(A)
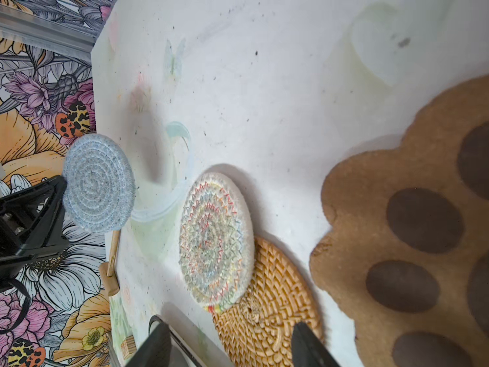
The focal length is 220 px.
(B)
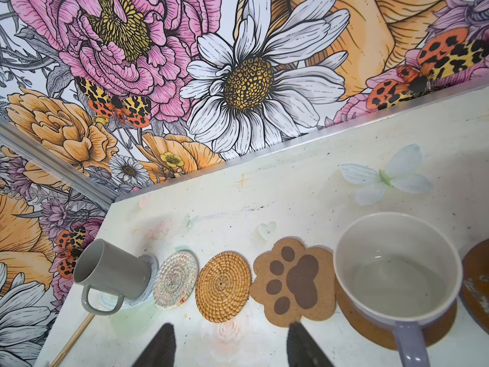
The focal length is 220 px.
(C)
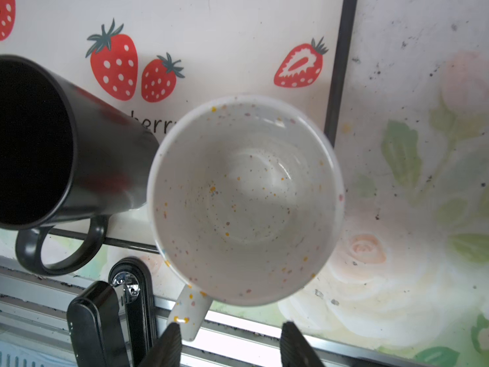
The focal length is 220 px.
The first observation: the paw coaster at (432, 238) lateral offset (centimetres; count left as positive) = -7.5
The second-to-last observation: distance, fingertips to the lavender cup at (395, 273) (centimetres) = 24.3
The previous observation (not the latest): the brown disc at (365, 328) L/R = right
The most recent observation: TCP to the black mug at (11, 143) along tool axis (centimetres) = 8.3
